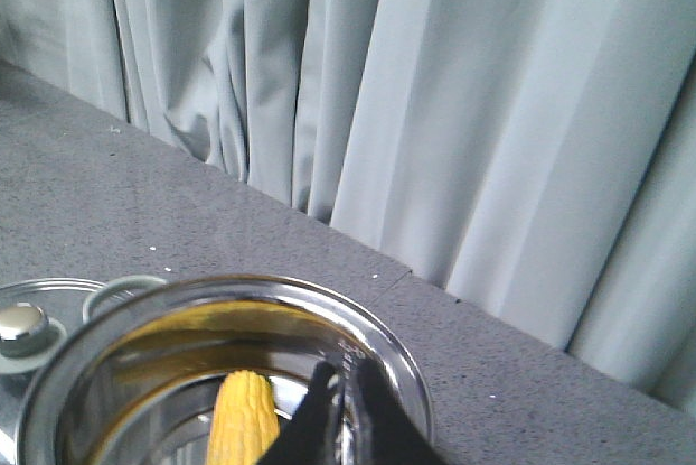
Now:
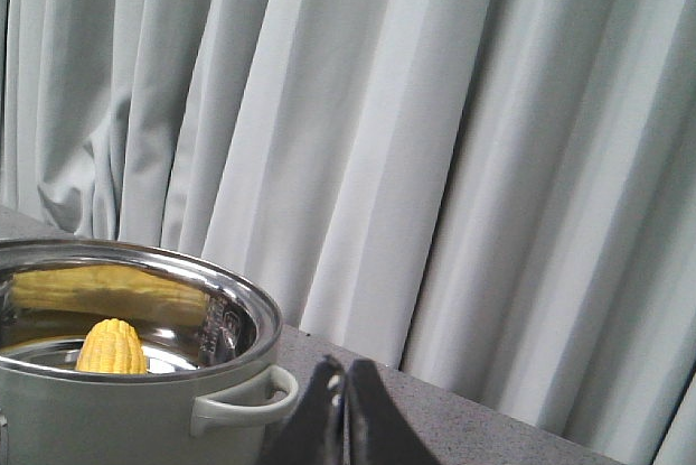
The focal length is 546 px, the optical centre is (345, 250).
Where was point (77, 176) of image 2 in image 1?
[200, 98]
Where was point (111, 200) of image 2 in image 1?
[238, 128]
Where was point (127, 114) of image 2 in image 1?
[242, 32]
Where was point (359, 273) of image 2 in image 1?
[526, 246]
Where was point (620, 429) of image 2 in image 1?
out of view
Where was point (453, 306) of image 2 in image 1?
[654, 297]
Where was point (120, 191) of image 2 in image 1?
[245, 119]
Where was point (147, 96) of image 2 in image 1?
[261, 12]
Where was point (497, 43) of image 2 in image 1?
out of view
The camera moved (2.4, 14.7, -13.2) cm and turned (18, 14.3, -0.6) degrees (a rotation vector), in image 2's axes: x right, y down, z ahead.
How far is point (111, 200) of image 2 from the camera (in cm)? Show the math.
Same point in image 1: (238, 128)
Lens distortion: small
With the camera's turn undone = (238, 128) rotated by (-18, -14.3, 0.6) degrees = (89, 298)
Disparity in y = 298 - 200 = 98 px
Pixels from centre = 298 - 250 = 48 px
Depth = (focal length * move down - pixels from centre * move ahead) / disparity = (546 * 14.7 - 48 * (-13.2)) / 98 = (8026.2 - (-633.6)) / 98 = 8659.8 / 98 = 88.4 cm
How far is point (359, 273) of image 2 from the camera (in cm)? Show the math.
Same point in image 1: (526, 246)
Lens distortion: small
With the camera's turn undone = (526, 246) rotated by (-18, -14.3, 0.6) degrees = (387, 421)
Disparity in y = 421 - 273 = 148 px
Pixels from centre = 421 - 250 = 171 px
Depth = (focal length * move down - pixels from centre * move ahead) / disparity = (546 * 14.7 - 171 * (-13.2)) / 148 = (8026.2 - (-2257.2)) / 148 = 10283.4 / 148 = 69.5 cm
